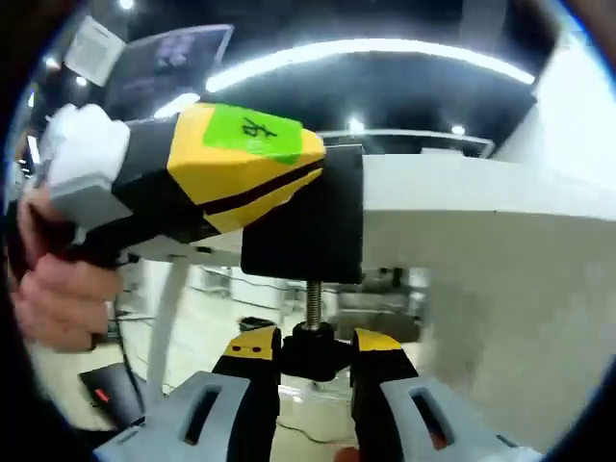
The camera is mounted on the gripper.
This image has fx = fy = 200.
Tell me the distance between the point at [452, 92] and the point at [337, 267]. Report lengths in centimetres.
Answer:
315.8 centimetres.
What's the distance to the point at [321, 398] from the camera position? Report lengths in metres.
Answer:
0.763 metres.
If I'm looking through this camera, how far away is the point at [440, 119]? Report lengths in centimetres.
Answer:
238.1 centimetres.
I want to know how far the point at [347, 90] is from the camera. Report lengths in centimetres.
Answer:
223.8 centimetres.
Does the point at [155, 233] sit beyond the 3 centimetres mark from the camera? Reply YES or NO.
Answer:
YES.
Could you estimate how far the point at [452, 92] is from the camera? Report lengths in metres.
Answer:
1.815 metres.
